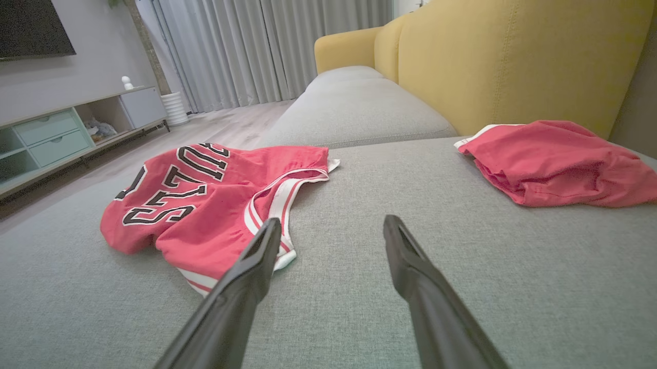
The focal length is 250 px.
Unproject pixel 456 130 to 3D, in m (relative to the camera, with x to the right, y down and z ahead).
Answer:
(0.350, -0.208, 0.695)

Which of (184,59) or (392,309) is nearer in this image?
(392,309)

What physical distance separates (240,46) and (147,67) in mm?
1196

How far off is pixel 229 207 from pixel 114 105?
2.926 m

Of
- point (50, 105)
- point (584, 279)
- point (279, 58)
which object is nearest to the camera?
point (584, 279)

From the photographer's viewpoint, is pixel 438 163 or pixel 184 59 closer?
pixel 438 163

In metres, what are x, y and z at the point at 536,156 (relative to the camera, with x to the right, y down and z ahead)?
(0.222, -0.053, 0.267)

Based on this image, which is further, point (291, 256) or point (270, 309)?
point (291, 256)

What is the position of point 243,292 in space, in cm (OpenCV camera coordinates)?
(-2.4, 2.5, 7.2)

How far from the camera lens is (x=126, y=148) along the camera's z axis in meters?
2.504

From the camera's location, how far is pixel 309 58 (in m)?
3.454

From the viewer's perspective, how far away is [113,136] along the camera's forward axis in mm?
2247

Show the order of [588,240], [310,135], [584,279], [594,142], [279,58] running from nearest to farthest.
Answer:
[584,279], [588,240], [594,142], [310,135], [279,58]

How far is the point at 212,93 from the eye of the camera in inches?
146.77

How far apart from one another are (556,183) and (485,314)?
0.546ft

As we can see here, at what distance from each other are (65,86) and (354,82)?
2.574m

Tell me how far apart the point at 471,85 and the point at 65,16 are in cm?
336.6

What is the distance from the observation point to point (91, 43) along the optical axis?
7.636 ft

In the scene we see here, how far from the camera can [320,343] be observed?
0.168 meters

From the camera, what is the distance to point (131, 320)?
0.667 feet

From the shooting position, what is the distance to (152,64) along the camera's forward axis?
9.566ft

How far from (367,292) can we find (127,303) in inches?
8.19

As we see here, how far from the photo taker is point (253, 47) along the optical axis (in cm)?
340.9
